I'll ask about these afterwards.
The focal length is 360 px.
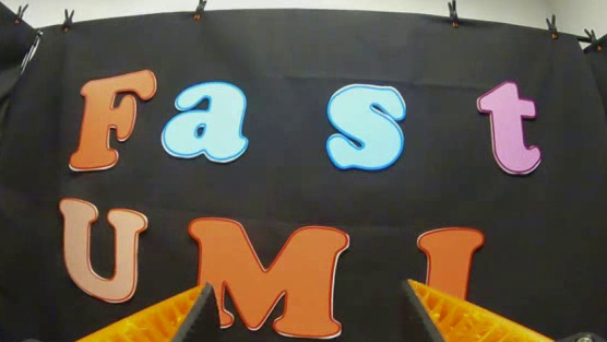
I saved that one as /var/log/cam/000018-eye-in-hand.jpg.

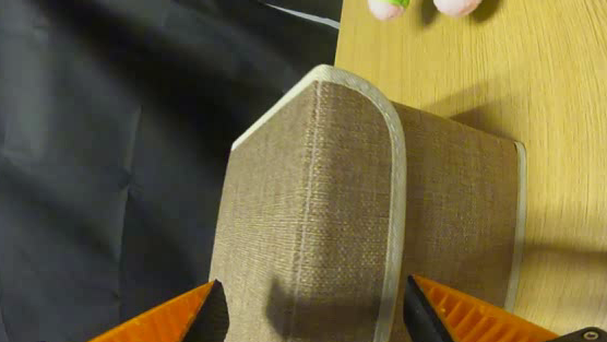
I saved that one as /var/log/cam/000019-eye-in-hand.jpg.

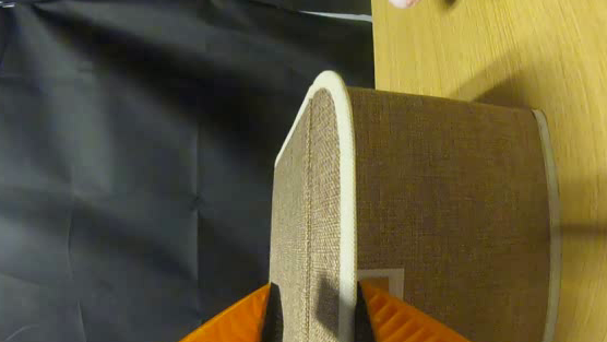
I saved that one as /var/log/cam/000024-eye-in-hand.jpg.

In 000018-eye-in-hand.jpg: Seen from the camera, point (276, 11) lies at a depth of 93.6cm.
